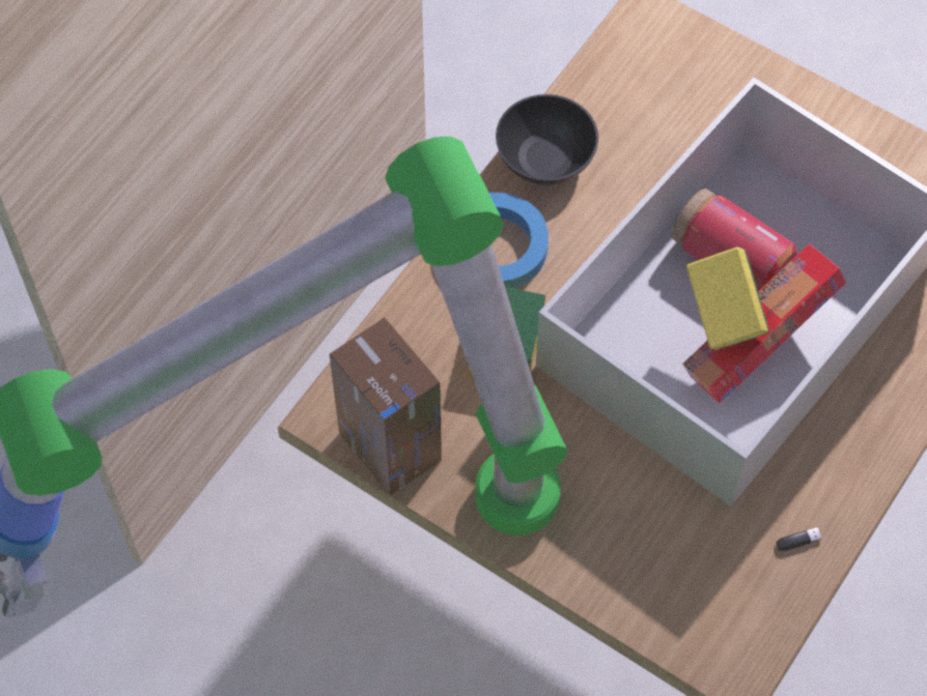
1. does the camera sit more than 5 m from the plug @ (x=798, y=539)
no
2. Let me check the distance from the jar @ (x=730, y=230) to the plug @ (x=798, y=539). (Unit: m) Tell me briefly.
I'd say 0.34 m.
3. what is distance of the jar @ (x=730, y=230) to the camera
(Unit: m) Tell me briefly.
2.11 m from the camera.
4. What depth does the camera see the spot at (x=757, y=114) at? (Unit: m) Tell me briefly.
About 2.19 m from the camera.
5. Who's closer to the camera, the spot at (x=913, y=600) or the box @ (x=782, y=319)? Tell me briefly.
The box @ (x=782, y=319) sits closer.
6. I wonder if the spot at (x=648, y=251) is further away from the camera than the spot at (x=888, y=645).
no
7. Quick one: depth of the sponge @ (x=727, y=299)? (Unit: m) Tell me briefly.
That's 2.04 m.
